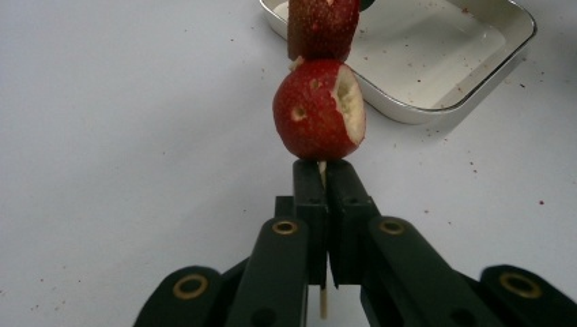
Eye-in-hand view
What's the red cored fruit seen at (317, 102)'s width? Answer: About 2.6cm, judging by the image.
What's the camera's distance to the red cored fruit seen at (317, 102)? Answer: Looks like 7.9cm.
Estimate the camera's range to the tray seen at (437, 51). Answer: The camera is 20.0cm from the tray seen at (437, 51).
